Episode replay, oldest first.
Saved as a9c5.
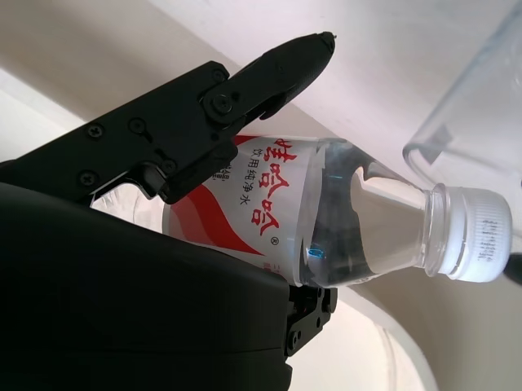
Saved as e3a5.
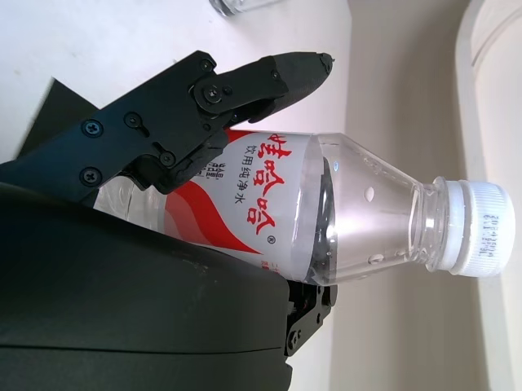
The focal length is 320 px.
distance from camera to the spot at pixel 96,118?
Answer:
Approximately 6.8 cm.
